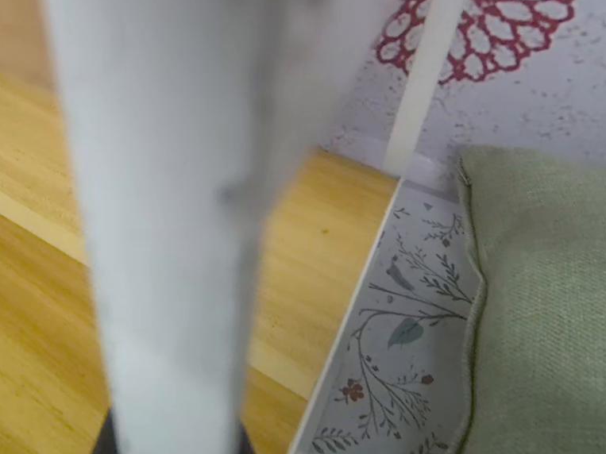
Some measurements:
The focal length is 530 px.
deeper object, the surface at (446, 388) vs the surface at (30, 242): The surface at (446, 388)
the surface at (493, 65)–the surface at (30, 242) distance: 39.3 centimetres
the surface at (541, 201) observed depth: 38.9 centimetres
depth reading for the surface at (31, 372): 18.7 centimetres
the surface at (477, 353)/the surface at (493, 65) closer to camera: The surface at (477, 353)
